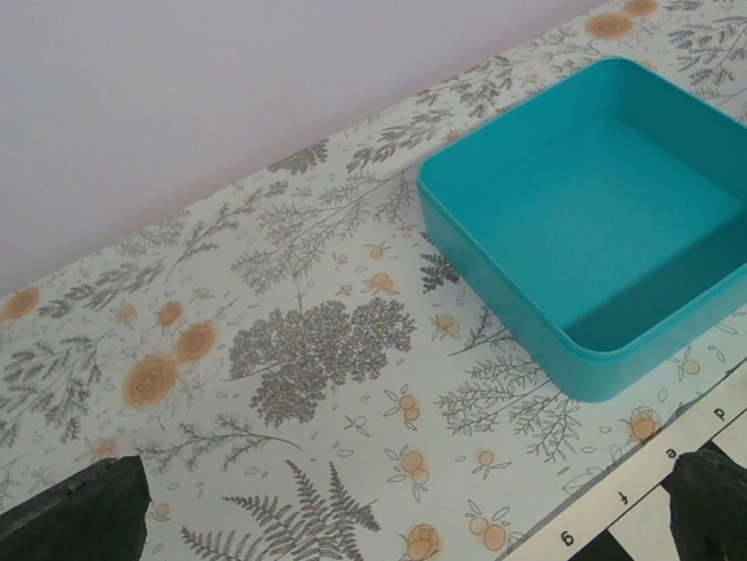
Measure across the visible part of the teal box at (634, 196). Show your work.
Real span ≈ 19.5 cm
Edges: (485, 302), (739, 123)
Span in the image = sqrt((739 - 485)^2 + (302 - 123)^2) = 311 px
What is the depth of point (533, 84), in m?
0.488
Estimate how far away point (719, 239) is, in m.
0.366
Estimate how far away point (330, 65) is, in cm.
47.3
